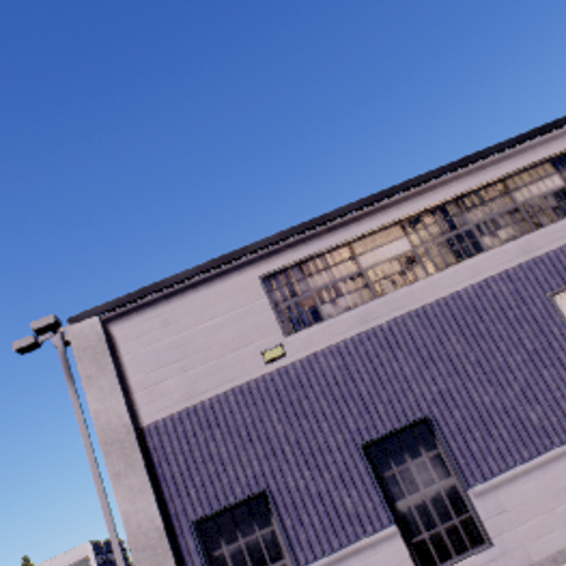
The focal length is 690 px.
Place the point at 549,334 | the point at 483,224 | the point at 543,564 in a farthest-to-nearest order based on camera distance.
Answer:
the point at 483,224, the point at 549,334, the point at 543,564

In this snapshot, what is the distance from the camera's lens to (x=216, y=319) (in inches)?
587

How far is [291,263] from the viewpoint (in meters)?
15.3

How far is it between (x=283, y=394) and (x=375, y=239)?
399 centimetres

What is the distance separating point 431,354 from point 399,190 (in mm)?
3696

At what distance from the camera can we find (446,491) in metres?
13.9

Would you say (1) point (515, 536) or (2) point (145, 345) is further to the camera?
(2) point (145, 345)

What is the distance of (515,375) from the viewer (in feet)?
47.1

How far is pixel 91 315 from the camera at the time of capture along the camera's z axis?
586 inches

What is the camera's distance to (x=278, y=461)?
46.0ft

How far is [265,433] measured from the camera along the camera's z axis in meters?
14.2

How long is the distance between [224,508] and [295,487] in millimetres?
1422

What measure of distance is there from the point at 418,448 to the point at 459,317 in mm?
2786

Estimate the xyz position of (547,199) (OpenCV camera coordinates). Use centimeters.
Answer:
(600, -197, 1569)

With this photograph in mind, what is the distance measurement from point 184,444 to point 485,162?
29.8ft

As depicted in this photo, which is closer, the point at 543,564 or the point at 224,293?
the point at 543,564

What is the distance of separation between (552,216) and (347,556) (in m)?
8.35

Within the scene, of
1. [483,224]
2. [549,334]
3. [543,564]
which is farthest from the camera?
[483,224]

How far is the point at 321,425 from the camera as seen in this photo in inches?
559

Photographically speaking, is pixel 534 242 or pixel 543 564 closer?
pixel 543 564

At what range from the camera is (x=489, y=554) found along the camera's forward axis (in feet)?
44.0

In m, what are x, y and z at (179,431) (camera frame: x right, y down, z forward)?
(-2.08, 2.88, 14.24)

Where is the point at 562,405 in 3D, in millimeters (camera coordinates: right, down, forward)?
(5489, 2321, 14169)
